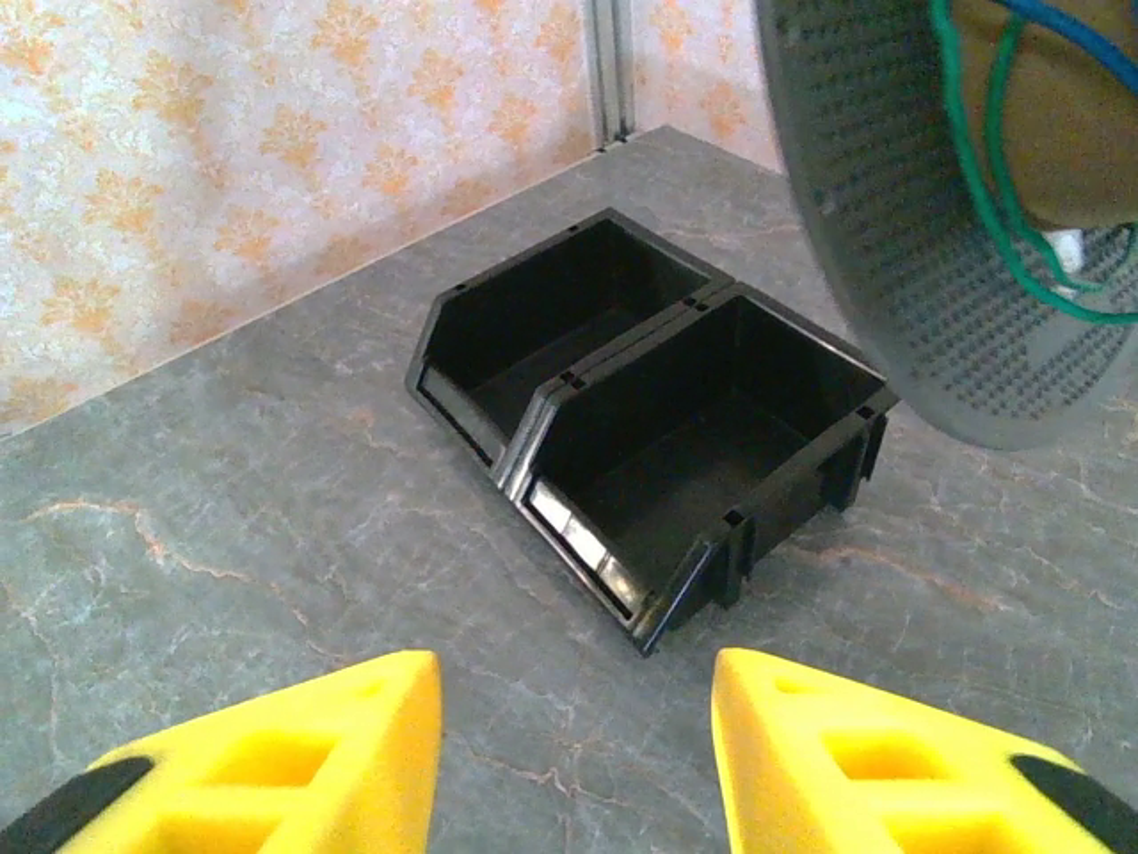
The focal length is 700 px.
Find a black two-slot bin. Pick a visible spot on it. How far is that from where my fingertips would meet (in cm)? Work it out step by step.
Where the fingertips would meet: pixel (578, 682), depth ≈ 9.3 cm
Black two-slot bin: pixel (662, 417), depth ≈ 42.1 cm
Ahead = object depth − fingertip depth = 42.1 − 9.3 = 32.8 cm
Right of the fingertips ≈ 5.2 cm
Down from the fingertips ≈ -3.8 cm
Distance = √(ahead² + right² + down²) = √(32.8² + 5.2² + (-3.8)²) = 33.4 cm
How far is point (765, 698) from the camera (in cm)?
7.5
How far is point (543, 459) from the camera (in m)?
0.37
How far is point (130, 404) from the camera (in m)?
0.52
